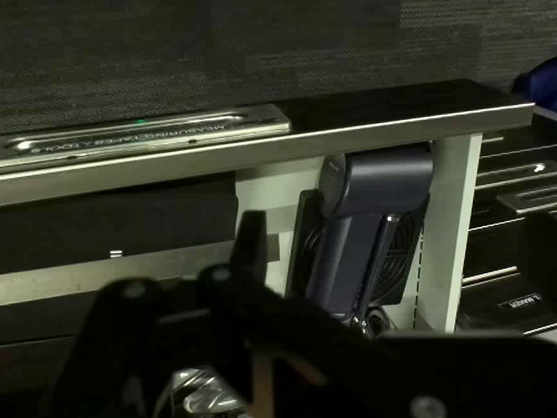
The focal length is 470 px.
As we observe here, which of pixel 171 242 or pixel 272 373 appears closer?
pixel 272 373

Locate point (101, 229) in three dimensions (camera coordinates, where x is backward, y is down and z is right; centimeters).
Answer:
(-35.5, 1.5, -13.0)

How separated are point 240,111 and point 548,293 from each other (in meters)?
0.287

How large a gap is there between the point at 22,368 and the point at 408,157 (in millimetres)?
363

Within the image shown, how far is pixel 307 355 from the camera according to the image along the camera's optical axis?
8.1cm

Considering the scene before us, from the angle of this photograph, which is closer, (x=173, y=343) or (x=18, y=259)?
(x=173, y=343)

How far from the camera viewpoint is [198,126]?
0.359 meters

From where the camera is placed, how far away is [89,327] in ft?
0.316

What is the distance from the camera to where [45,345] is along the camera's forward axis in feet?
1.277

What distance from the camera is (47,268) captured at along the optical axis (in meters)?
0.358

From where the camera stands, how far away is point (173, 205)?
360mm

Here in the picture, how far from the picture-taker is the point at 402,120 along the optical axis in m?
0.371

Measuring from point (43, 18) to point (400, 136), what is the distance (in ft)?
3.128

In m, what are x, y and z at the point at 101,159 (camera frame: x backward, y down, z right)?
(-0.320, -0.033, -0.117)

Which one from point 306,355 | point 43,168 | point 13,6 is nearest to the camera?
point 306,355

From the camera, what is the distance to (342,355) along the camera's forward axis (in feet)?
0.261

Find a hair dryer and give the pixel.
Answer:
(346, 244)

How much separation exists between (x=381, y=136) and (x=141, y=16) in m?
0.891

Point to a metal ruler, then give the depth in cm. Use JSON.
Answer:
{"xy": [27, 285], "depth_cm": 35.9}
